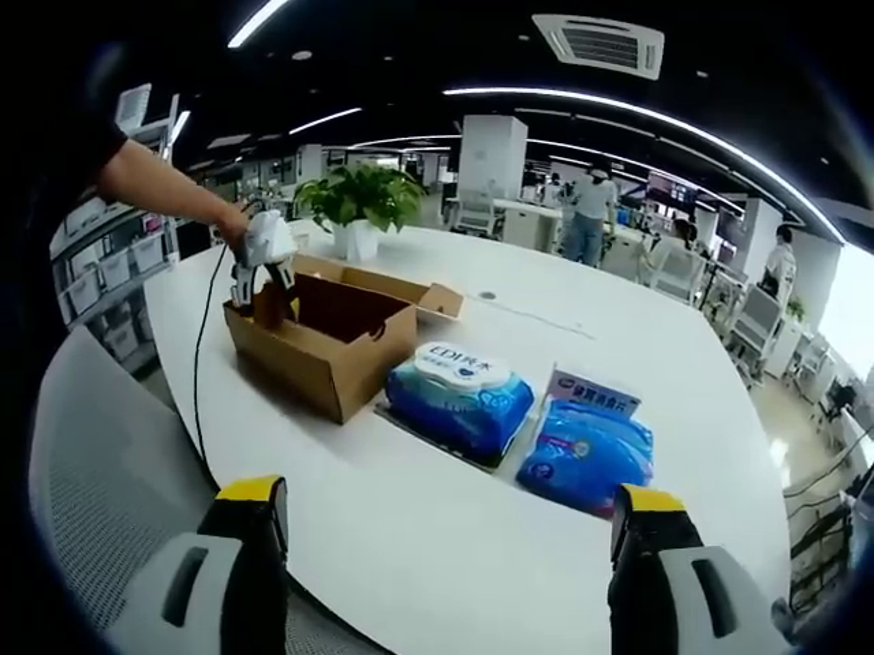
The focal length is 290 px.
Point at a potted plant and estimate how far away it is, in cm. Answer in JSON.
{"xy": [365, 198], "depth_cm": 68.9}
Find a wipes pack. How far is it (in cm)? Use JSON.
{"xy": [456, 396], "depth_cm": 27.5}
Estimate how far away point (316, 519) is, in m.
0.206
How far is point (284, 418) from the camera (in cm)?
29.9
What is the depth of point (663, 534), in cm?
5.7
